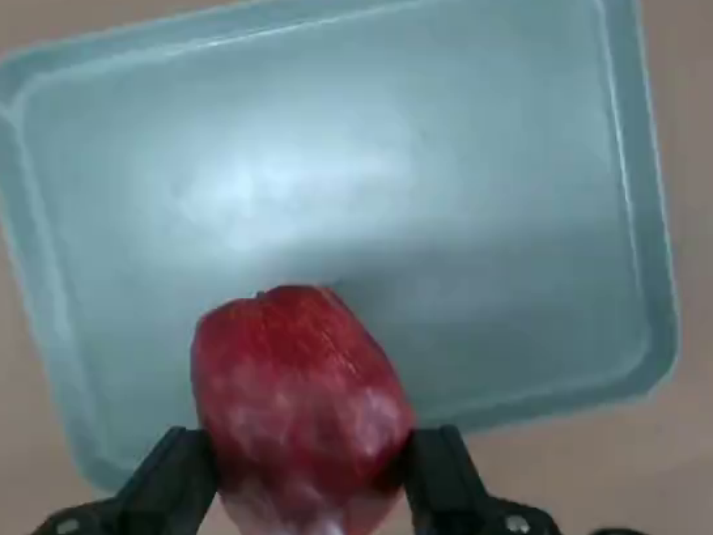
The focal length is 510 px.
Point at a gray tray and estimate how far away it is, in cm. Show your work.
Position in the image: (356, 160)
Endpoints: (20, 280), (659, 157)
Size in the image = sqrt((659 - 20)**2 + (280 - 157)**2) = 651 px
True size ~ 36.3 cm
Distance from the camera = focal length * true size / size in the image = 510 * 36.3 / 651 = 28.4 cm
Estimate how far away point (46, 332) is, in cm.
28.5
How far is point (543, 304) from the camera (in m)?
0.29
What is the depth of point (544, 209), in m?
0.28
